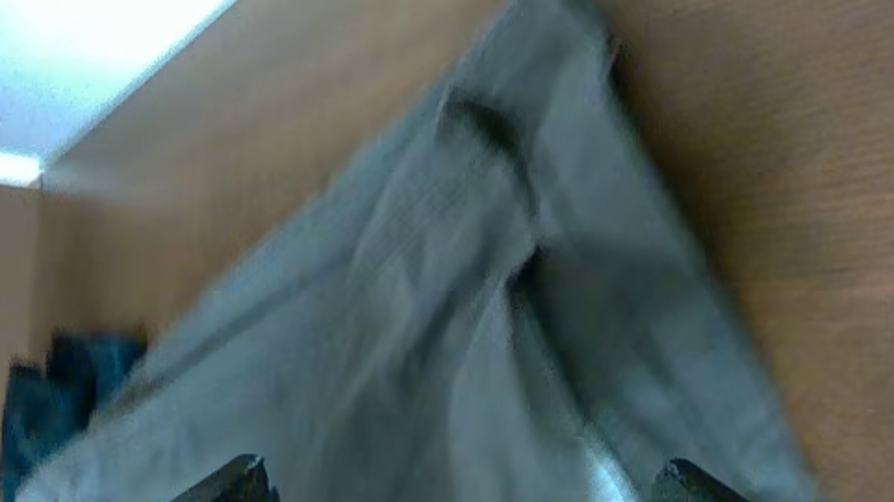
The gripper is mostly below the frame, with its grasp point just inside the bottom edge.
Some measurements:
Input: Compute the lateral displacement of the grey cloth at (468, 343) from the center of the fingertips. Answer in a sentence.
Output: The lateral move that lines the hand up with the grey cloth is 0.2 cm right.
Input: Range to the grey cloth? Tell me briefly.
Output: The grey cloth is at a depth of 22.2 cm.
